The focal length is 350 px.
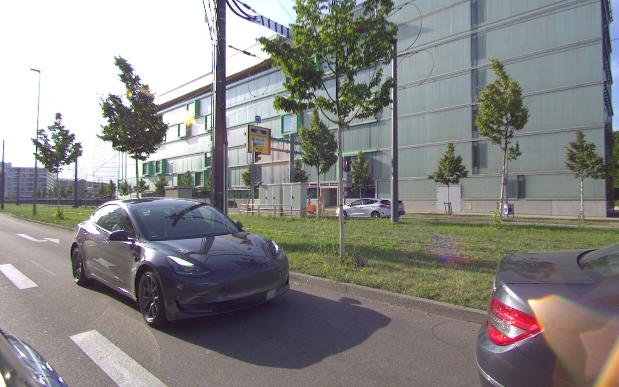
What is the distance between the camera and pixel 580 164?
25217mm

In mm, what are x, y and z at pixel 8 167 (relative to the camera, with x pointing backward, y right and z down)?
(-48157, -40635, -3383)

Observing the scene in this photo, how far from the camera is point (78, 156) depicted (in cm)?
2298

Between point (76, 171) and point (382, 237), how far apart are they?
2214 inches

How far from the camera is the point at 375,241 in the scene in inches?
437

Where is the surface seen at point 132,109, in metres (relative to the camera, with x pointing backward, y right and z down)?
(-13.60, -6.81, -3.15)

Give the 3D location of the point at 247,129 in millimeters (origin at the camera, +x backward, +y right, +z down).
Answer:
(-29468, -5173, -5253)

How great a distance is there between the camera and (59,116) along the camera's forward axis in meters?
22.2

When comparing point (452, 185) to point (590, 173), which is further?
point (452, 185)

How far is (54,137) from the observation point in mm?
21587

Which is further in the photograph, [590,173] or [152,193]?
[152,193]

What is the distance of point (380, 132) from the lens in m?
43.1

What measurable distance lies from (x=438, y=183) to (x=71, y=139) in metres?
28.9

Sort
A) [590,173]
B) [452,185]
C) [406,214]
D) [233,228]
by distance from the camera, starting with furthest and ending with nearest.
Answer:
[452,185]
[590,173]
[406,214]
[233,228]

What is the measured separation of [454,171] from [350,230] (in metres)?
20.6

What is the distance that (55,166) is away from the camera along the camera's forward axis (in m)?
21.2

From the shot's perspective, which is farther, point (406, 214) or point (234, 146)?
point (234, 146)

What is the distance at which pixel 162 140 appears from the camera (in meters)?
14.0

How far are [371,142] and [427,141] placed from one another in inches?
287

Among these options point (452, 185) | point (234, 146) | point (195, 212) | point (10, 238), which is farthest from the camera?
point (234, 146)

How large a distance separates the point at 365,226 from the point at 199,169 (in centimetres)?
6036

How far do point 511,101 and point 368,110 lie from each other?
9.35m

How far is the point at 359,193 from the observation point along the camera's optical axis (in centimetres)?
3870
